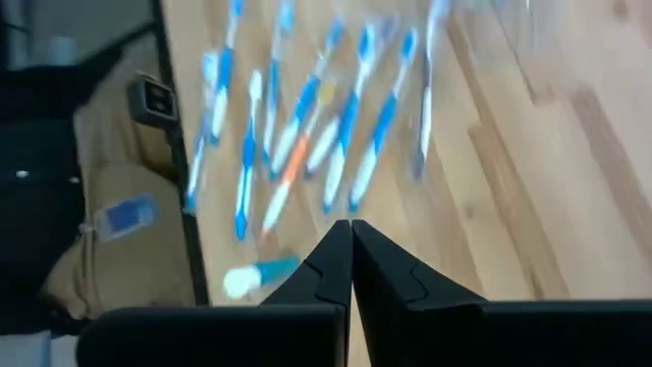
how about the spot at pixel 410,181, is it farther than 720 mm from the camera No.
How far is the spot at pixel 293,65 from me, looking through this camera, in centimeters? About 36.6 cm.
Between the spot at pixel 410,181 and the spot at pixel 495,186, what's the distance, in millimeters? About 73 mm.
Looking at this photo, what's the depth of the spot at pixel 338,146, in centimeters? About 33.5 cm.
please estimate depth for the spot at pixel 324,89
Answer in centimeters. About 34.8 cm.
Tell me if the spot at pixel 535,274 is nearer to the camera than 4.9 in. No.
